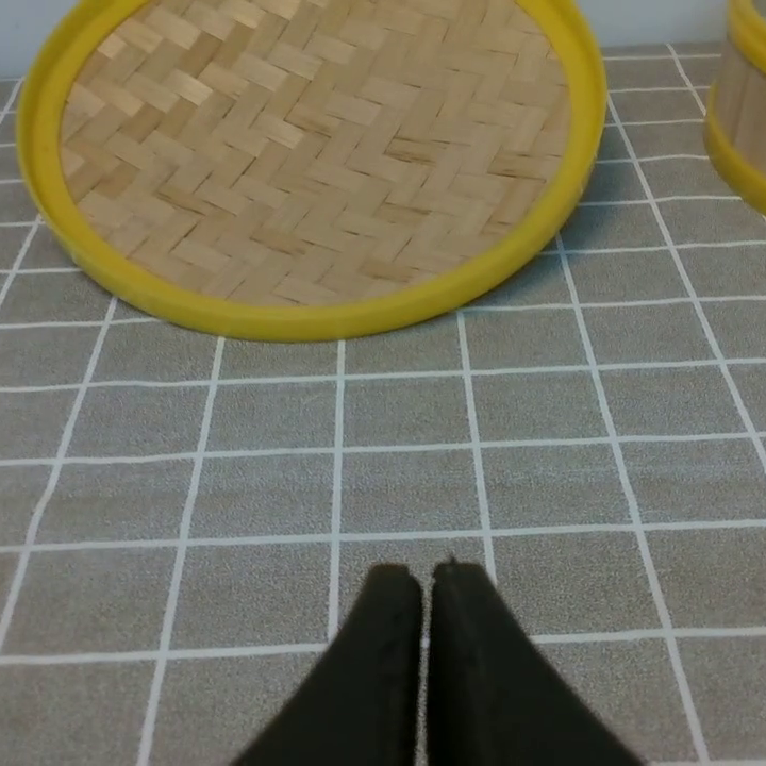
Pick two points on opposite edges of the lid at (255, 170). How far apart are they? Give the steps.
Actual size ≈ 23.9 cm
Edges: (21, 170), (590, 170)
Apparent size = 590 − 21 = 569 px
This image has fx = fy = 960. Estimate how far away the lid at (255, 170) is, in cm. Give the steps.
Depth = focal length × actual size / apparent size = 960 × 23.9 / 569 = 40.3 cm
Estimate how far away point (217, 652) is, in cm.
26.9
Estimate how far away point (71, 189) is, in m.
0.415
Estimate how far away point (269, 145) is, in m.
0.447
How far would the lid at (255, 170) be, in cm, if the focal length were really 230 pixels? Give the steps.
Depth = focal length × actual size / apparent size = 230 × 23.9 / 569 = 9.7 cm
